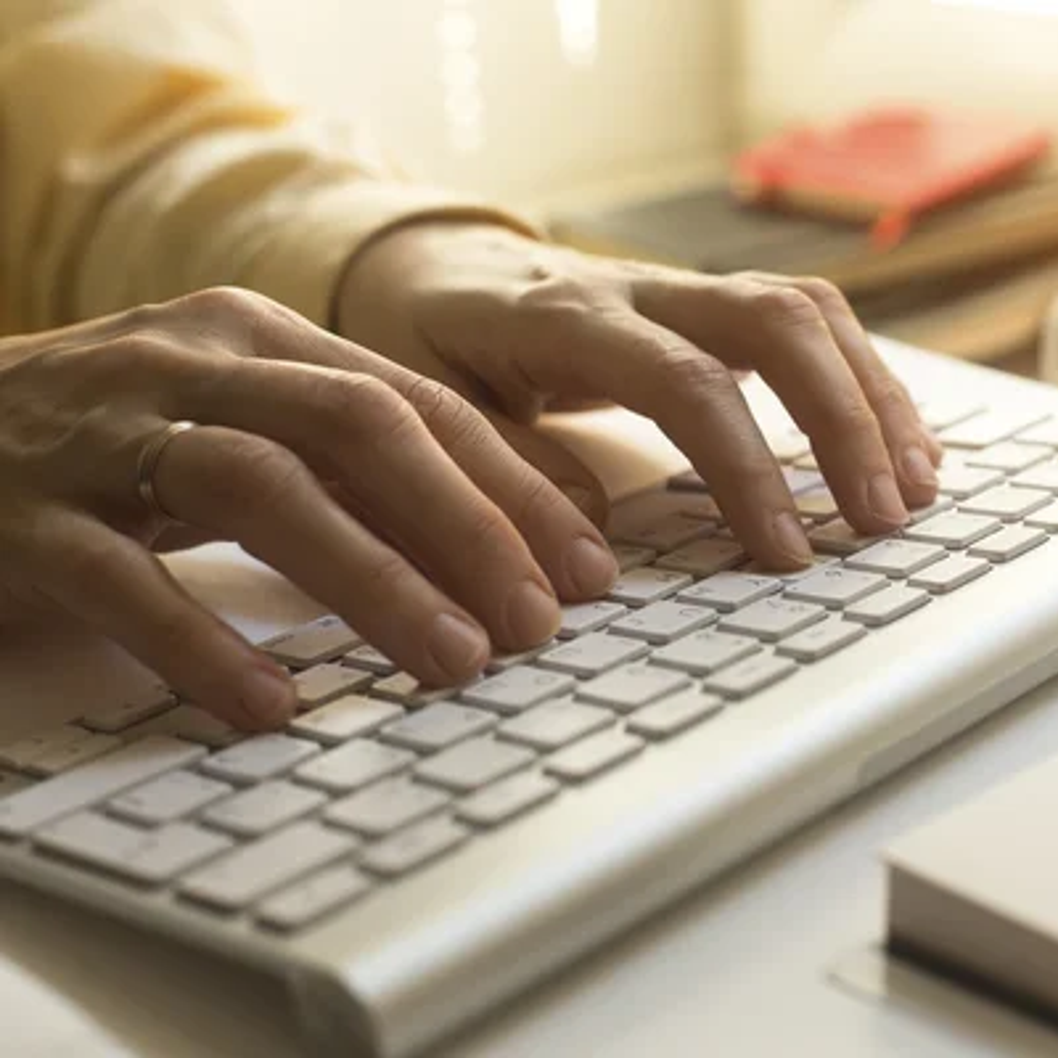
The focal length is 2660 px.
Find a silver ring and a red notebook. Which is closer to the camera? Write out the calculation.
Silver ring: pixel (152, 466), depth ≈ 55.9 cm
Red notebook: pixel (887, 165), depth ≈ 96.7 cm
Compare the depths: 55.9 < 96.7
Closer to the camera: silver ring
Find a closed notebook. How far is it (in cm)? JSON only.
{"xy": [837, 244], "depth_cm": 92.1}
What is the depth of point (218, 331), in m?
0.589
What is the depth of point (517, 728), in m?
0.510
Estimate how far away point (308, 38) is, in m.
1.029
